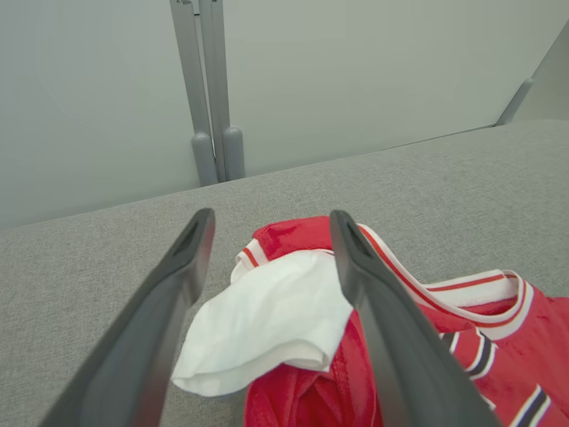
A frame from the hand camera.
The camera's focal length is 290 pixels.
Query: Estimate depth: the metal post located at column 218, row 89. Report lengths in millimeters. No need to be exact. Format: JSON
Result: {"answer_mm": 523}
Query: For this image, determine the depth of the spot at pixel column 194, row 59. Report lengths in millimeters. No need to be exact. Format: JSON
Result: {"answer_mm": 467}
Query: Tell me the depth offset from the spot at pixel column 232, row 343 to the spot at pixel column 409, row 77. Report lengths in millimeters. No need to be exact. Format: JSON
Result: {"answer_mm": 553}
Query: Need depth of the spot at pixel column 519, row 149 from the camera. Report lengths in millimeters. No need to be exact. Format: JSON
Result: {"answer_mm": 406}
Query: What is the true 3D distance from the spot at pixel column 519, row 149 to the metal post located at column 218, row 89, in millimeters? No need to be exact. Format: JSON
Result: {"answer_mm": 484}
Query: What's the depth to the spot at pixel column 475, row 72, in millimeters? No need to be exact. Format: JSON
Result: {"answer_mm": 776}
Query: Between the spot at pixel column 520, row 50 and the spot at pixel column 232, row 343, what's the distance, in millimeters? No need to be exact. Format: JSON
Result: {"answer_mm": 1064}
